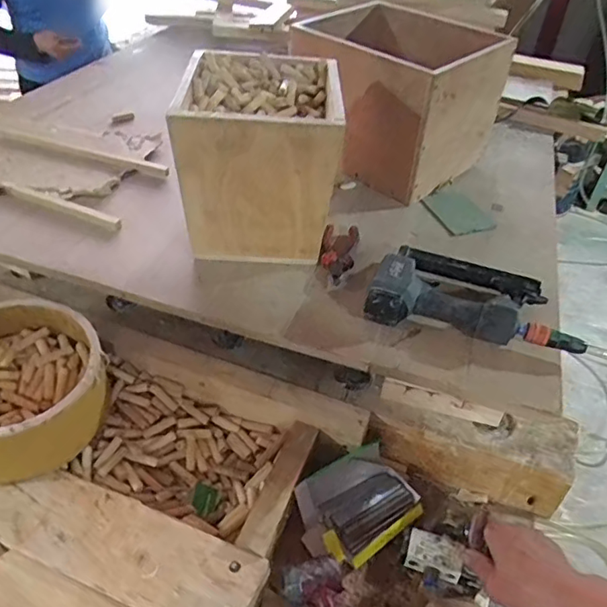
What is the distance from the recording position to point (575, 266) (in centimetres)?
236.0

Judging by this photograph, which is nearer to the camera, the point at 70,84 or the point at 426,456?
the point at 426,456

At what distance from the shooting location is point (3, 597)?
570 millimetres

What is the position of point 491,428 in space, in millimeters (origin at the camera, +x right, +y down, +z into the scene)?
(252, 167, 707)

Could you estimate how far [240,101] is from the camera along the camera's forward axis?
30.19 inches

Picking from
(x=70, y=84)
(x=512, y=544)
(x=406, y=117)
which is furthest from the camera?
(x=70, y=84)

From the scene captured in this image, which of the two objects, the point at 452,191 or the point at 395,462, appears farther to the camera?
the point at 452,191

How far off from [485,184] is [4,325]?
2.884ft

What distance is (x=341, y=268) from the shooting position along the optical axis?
0.80 meters

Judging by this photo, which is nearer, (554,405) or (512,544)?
(512,544)

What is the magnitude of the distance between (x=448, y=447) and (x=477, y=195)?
0.52 metres

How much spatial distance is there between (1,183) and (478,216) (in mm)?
844

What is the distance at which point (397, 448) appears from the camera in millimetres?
740

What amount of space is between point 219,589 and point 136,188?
0.69 m

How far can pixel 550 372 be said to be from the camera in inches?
26.51

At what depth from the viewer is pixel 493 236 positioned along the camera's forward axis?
88.7 cm

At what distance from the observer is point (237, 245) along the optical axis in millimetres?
795

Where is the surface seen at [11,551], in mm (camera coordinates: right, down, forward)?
(-331, 281, 599)

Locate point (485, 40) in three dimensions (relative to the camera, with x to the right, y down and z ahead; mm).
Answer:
(309, -446, 896)

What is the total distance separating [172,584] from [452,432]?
1.255 ft

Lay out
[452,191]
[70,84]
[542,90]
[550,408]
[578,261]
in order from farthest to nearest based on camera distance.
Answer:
[578,261] → [70,84] → [542,90] → [452,191] → [550,408]

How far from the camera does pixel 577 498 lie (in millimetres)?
1589

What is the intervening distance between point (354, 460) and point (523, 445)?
0.22 metres
